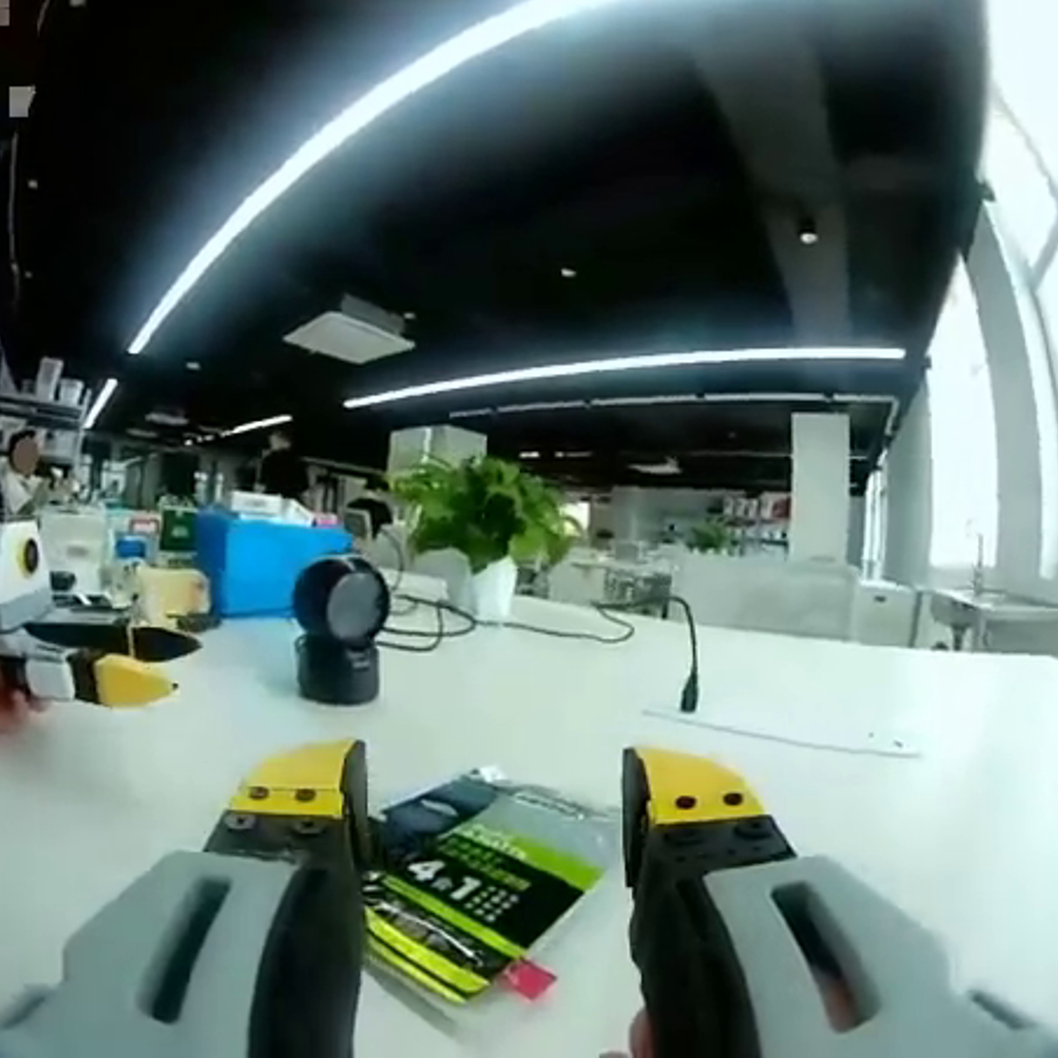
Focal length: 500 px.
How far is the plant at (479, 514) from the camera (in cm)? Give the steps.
True size ≈ 26.7 cm
Edge pixels: (418, 520), (562, 508)
Size in pixels = √((562 − 418)² + (520 − 508)²) = 144 px
Depth = focal length × true size / size in pixels = 500 × 26.7 / 144 = 92.7 cm
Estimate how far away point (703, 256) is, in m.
2.65
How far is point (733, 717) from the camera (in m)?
0.45
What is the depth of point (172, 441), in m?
5.51
